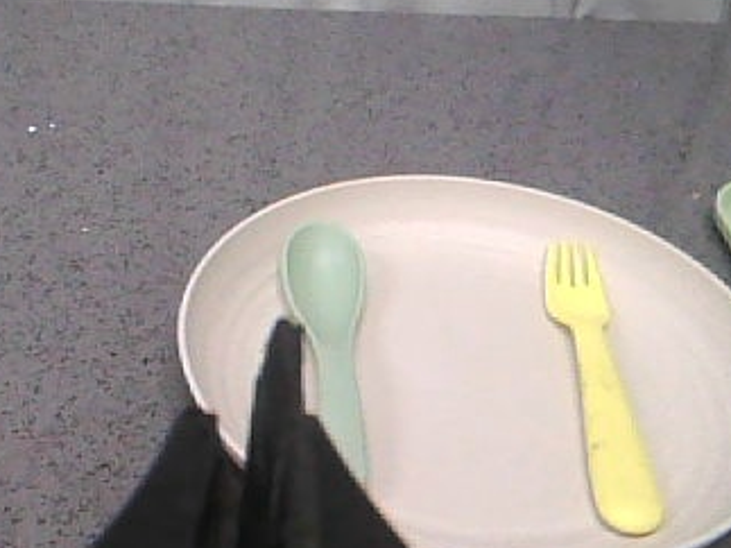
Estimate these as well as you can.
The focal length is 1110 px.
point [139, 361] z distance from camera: 442 mm
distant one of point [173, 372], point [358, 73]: point [358, 73]
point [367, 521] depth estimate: 94 mm
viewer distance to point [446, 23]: 748 mm
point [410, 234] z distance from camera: 511 mm
